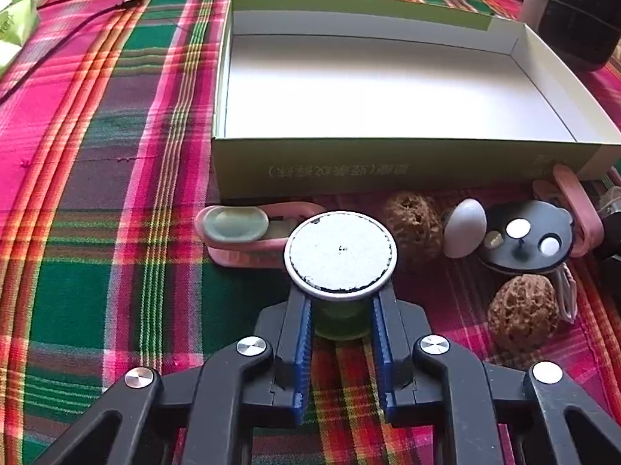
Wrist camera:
From the open green-and-white box at pixel (399, 166) to the black disc at pixel (525, 238): what is the 3D move in camera-relative left/right, up/down and forward/back? 0.054 meters right, 0.031 meters down, 0.013 meters back
The round silver lid doesn't move. Which way, right or left, does the black disc need to travel in the image to reach it? Left
Is the round silver lid narrow enough to go between the gripper's fingers at their full opening of 0.07 meters? Write 1 for yes and 0 for no. 1
Which vertical direction in the frame gets the open green-and-white box at pixel (399, 166) over to the round silver lid? Down
